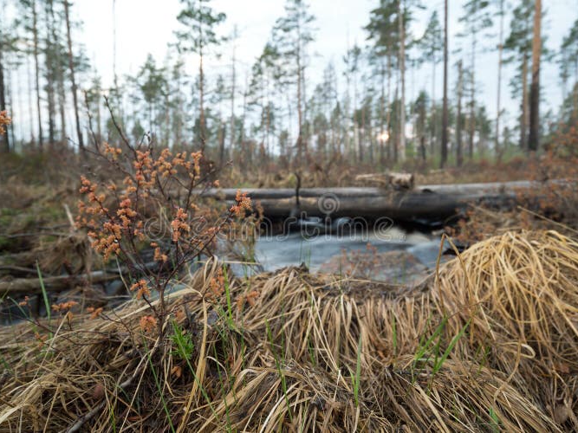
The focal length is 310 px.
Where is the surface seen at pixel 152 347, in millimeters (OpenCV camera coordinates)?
(-597, 570, 1299)

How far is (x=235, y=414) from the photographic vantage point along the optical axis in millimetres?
1054

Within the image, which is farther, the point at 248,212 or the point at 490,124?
the point at 490,124

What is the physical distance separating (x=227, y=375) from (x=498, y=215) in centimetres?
516

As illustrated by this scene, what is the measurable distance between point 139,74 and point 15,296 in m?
38.2

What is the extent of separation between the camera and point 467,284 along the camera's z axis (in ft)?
6.47

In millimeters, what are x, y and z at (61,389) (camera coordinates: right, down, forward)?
(-874, 662, 1128)

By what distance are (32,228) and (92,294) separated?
304cm

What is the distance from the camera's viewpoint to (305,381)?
118 cm

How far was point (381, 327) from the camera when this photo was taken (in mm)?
1842

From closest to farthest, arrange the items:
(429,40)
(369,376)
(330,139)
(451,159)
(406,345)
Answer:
(369,376), (406,345), (429,40), (451,159), (330,139)

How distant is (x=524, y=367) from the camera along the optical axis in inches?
58.5

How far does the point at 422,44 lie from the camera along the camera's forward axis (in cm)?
2804

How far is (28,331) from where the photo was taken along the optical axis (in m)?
1.70

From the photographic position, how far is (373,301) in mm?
1958

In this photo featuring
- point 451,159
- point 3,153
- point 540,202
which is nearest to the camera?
point 540,202

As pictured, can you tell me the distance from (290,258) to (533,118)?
14.8 meters

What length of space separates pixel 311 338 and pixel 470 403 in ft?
2.34

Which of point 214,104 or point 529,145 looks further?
point 214,104

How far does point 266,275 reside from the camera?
216 centimetres

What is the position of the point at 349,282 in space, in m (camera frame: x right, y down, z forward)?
(0.45, 0.50, 2.33)

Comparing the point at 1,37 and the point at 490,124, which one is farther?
the point at 490,124

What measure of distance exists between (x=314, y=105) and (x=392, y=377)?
155 ft
